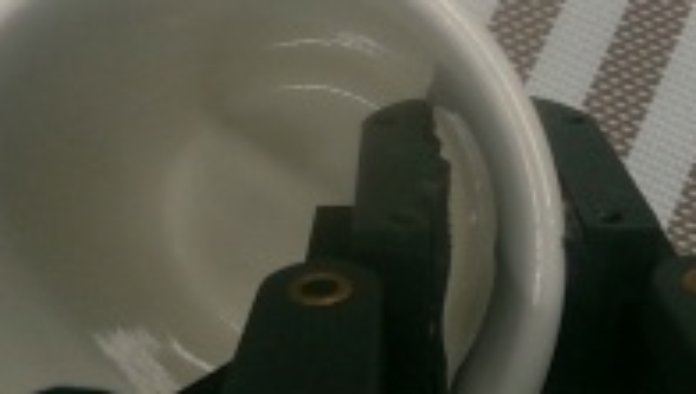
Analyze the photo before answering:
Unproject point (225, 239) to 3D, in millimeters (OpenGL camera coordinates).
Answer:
(-20, -7, -130)

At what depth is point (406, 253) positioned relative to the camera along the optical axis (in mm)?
75

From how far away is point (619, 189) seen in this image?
3.12 inches

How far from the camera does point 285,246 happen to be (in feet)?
0.426

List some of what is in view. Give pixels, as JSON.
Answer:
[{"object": "cup", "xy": [165, 161]}]

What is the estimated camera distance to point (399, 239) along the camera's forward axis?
75 mm

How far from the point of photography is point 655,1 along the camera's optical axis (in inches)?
5.65

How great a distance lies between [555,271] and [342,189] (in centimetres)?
5.8

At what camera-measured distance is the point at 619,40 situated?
0.143m

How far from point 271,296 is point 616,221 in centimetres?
3.4

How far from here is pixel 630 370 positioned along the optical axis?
7.6cm

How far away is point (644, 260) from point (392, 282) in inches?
0.96

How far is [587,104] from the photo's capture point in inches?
5.59

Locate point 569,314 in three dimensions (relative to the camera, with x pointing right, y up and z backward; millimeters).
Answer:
(22, -11, -76)
